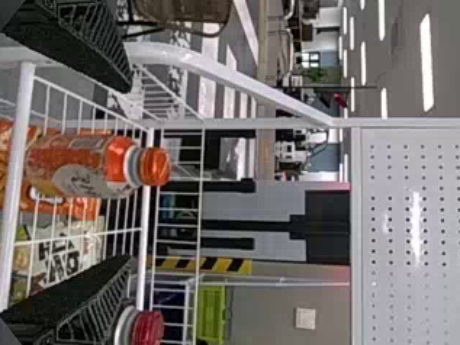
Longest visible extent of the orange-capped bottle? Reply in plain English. Estimated 13.6 centimetres.
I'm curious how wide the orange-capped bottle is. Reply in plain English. Close to 5.8 centimetres.
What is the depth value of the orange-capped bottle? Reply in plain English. Roughly 28.8 centimetres from the viewpoint.
